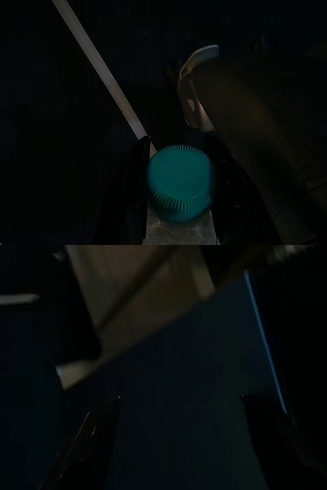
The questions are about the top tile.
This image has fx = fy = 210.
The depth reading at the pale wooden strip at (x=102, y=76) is 53 centimeters.
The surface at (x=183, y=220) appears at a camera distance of 8 centimeters.
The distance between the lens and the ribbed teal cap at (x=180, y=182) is 8 centimeters.
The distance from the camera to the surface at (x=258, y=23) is 54 centimeters.
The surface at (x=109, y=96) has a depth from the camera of 54 centimeters.
